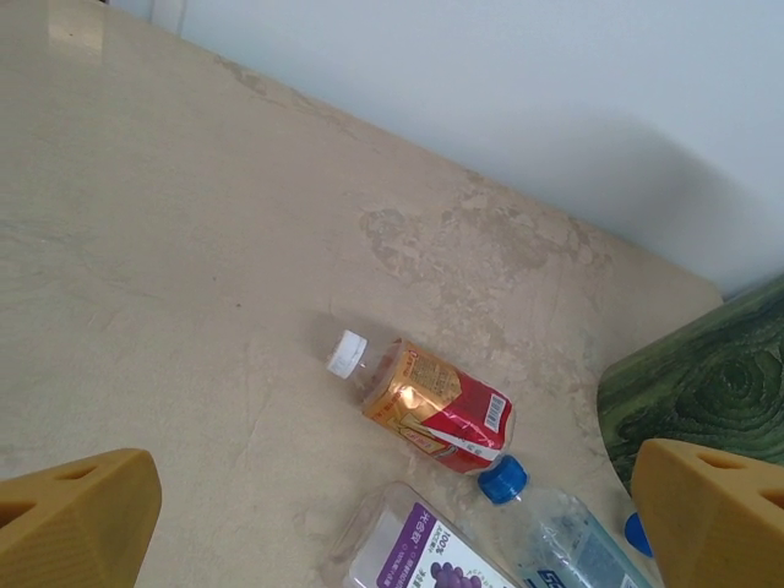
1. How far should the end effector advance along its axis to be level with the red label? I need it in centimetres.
~17.3 cm
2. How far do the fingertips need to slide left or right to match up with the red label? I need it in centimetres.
right: 2.9 cm
